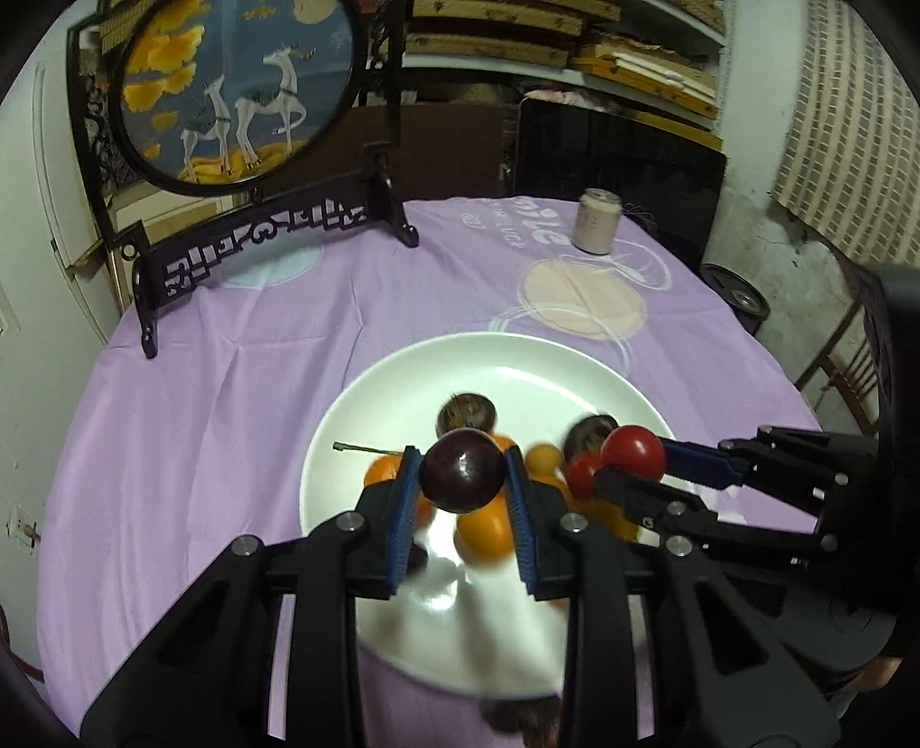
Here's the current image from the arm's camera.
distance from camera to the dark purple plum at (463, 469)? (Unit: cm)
The camera is 10.7cm from the dark purple plum at (463, 469).

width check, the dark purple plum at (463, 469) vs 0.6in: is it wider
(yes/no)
yes

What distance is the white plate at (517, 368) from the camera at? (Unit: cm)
It's 28.6cm away.

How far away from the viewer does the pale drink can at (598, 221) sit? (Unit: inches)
About 17.6in from the camera.

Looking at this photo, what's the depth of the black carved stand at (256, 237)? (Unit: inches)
Roughly 15.0in from the viewpoint.

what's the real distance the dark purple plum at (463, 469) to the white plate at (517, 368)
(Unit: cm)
About 18.7cm.

